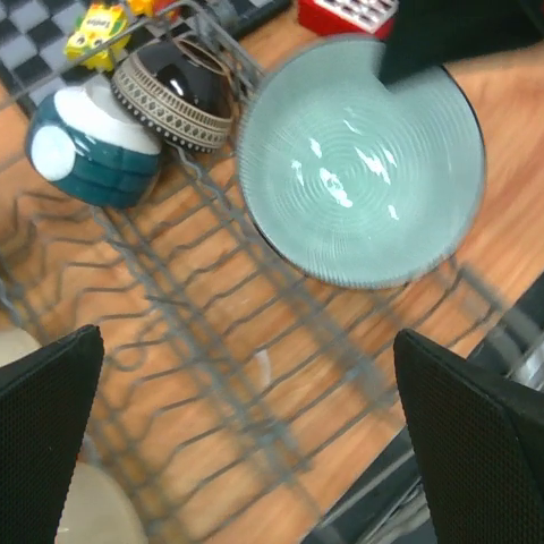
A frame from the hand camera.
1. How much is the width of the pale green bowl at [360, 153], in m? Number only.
0.112
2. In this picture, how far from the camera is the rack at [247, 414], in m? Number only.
0.386
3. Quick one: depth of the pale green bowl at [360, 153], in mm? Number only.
241
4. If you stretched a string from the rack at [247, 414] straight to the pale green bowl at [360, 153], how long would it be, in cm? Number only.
22.9
